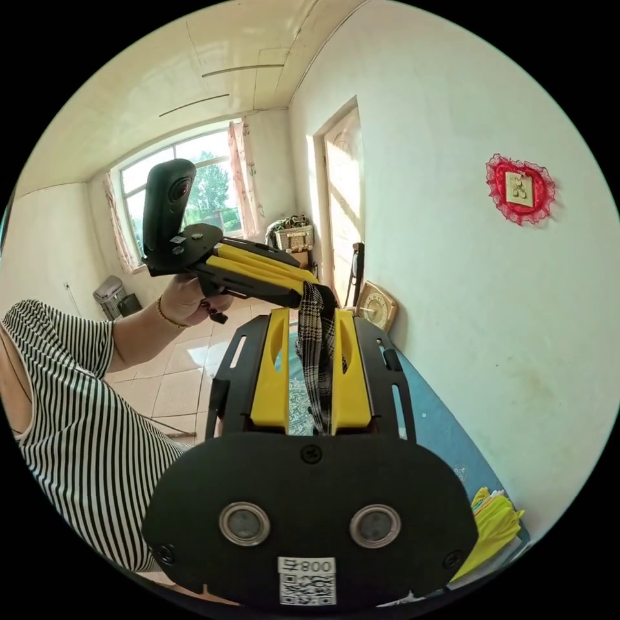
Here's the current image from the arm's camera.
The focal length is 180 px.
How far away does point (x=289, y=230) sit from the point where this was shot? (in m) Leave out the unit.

2.74

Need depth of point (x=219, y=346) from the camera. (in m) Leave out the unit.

2.71

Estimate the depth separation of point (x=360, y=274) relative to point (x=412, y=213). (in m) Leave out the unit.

0.88

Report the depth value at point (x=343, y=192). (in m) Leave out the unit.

1.80

